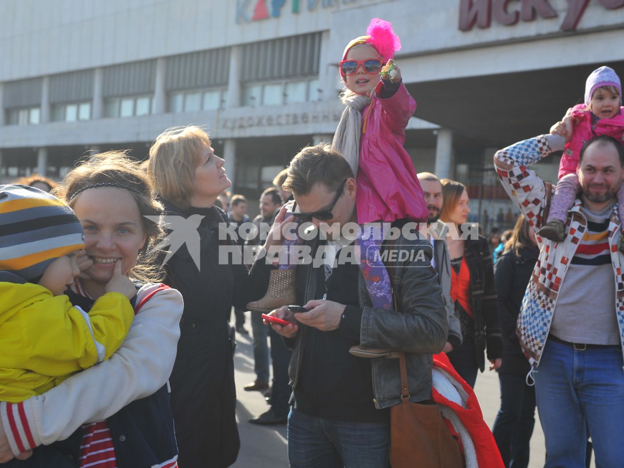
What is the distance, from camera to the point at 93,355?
59.9 inches

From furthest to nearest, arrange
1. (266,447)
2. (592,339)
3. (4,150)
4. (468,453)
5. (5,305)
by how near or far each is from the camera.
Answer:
(4,150)
(266,447)
(592,339)
(468,453)
(5,305)

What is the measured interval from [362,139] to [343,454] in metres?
1.36

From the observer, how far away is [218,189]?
281cm

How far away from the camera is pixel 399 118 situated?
2.68 m

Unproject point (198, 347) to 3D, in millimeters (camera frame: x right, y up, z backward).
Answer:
(-492, -491, -2605)

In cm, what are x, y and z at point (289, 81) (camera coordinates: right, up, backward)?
(-96, 651, -2599)

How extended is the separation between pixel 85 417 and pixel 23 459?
6.9 inches

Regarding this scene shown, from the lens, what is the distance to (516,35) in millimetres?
13887

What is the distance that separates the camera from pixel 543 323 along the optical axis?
10.4 ft

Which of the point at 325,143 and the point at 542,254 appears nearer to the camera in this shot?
the point at 325,143

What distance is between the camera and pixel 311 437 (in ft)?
8.33

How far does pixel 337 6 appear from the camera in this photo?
24.1m

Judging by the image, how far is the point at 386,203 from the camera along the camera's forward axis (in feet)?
8.27

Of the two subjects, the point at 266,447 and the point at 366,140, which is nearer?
the point at 366,140

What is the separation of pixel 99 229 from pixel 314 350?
104cm

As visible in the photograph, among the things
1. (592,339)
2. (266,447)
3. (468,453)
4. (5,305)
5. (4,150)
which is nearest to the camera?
(5,305)

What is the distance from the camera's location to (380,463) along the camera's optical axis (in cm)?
238

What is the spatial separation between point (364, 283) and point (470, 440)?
751 millimetres

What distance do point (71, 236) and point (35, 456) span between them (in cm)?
57

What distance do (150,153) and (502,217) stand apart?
2048 centimetres

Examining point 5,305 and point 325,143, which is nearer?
point 5,305

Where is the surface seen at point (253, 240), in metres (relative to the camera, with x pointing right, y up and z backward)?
(-0.60, -0.07, -6.25)
